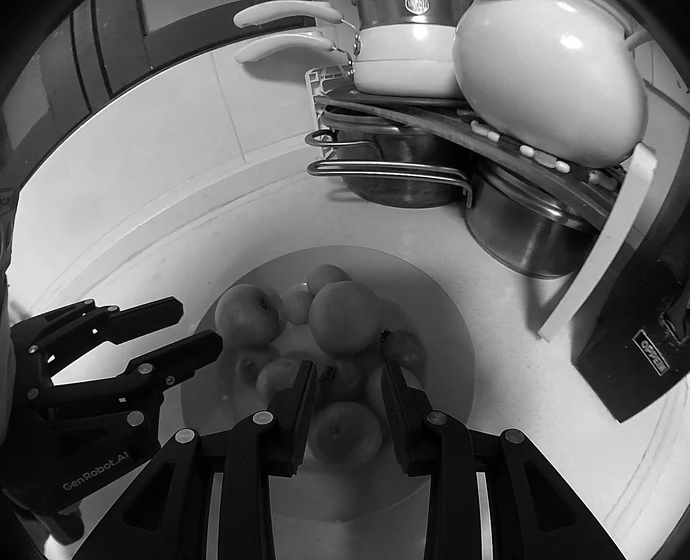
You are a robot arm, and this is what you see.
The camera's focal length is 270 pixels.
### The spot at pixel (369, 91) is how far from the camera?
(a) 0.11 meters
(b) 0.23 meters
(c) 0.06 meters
(b) 0.23 meters

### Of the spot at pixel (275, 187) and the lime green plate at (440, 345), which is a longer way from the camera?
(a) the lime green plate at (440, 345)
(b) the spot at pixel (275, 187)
(b) the spot at pixel (275, 187)

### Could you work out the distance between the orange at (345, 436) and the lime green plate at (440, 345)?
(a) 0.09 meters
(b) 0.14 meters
(a) 0.09 meters

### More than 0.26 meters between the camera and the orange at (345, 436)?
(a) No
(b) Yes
(a) No

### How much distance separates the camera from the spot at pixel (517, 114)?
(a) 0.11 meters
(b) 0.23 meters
(a) 0.11 meters

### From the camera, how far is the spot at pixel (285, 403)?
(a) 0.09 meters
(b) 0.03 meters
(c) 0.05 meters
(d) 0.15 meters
(a) 0.09 meters

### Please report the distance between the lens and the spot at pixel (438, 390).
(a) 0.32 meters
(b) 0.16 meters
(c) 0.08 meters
(b) 0.16 meters

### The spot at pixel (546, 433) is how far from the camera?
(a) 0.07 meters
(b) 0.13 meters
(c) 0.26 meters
(b) 0.13 meters

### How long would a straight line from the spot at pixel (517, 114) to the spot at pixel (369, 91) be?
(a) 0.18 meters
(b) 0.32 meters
(a) 0.18 meters

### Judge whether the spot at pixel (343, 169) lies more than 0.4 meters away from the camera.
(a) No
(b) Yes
(a) No

